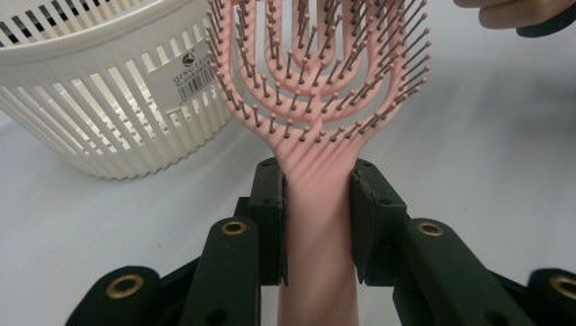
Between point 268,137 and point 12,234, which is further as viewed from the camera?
point 12,234

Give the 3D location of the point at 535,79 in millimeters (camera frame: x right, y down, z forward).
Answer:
(207, -70, 244)

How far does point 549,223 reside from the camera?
17.1 cm

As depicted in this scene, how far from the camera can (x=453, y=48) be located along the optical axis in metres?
0.277

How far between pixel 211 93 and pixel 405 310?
163mm

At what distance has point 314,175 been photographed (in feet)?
0.295

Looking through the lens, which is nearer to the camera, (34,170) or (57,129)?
(57,129)

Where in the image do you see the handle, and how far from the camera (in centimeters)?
(317, 224), 8.9 centimeters

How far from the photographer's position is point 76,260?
0.171 metres

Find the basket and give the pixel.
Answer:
(102, 87)

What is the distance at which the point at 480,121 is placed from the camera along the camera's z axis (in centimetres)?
22.1

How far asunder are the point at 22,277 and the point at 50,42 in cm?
13.5

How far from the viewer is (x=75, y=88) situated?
5.41 inches

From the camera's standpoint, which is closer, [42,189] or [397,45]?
[397,45]

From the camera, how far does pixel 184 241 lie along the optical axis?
17.5 centimetres

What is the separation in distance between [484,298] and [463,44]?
29.9 cm

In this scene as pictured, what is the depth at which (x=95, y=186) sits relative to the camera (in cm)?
20.1

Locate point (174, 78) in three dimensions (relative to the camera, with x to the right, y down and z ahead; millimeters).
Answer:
(-62, -46, 160)

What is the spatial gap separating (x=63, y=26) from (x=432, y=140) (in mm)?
310
